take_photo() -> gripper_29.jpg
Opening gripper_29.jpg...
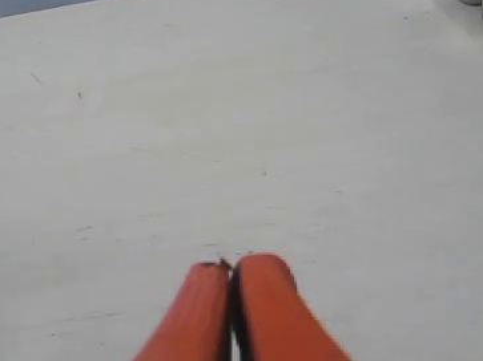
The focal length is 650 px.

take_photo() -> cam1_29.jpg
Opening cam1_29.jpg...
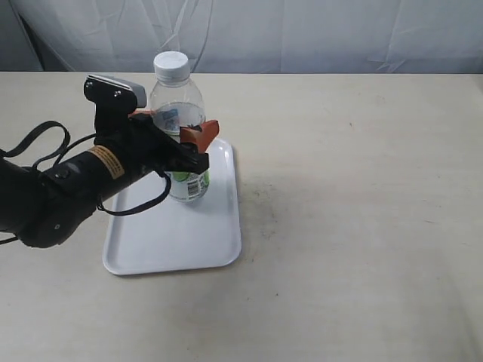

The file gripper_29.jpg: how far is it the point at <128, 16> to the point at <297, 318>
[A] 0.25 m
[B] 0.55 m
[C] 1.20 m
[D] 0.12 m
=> B
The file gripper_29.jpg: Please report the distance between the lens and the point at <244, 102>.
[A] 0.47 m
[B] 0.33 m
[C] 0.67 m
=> A
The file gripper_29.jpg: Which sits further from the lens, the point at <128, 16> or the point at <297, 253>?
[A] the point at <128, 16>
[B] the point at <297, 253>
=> A
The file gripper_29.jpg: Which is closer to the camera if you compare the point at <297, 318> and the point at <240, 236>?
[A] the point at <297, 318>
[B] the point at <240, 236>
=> A
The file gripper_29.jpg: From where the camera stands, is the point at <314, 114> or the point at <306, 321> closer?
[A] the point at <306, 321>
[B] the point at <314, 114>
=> A
